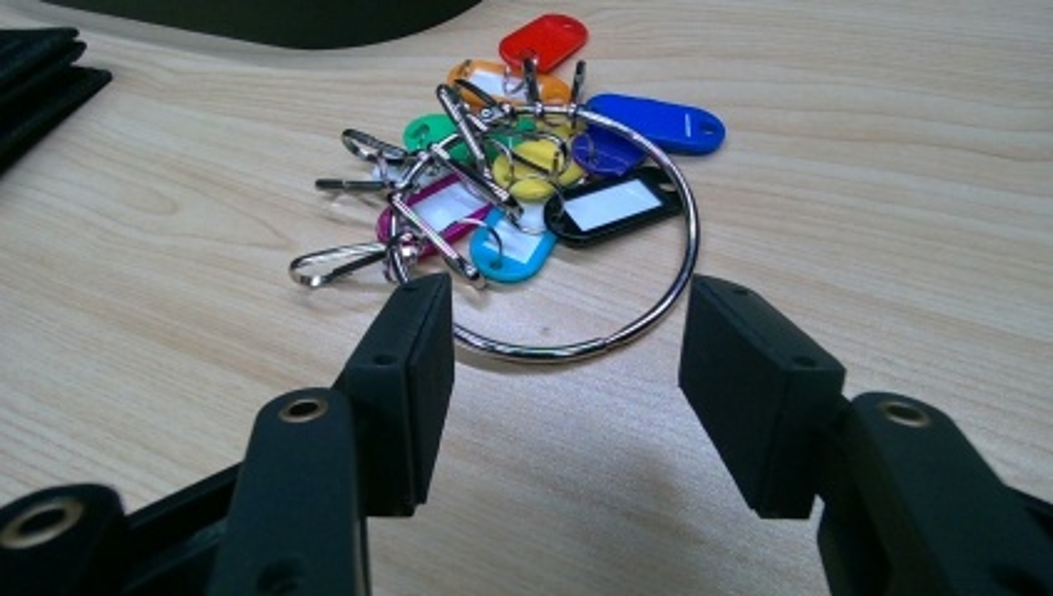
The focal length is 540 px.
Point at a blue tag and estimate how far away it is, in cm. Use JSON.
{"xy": [681, 130], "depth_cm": 17.6}
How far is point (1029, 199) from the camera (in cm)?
15.8
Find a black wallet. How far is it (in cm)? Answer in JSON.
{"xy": [45, 85], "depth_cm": 21.4}
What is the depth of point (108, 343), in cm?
15.0
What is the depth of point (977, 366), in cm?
13.0
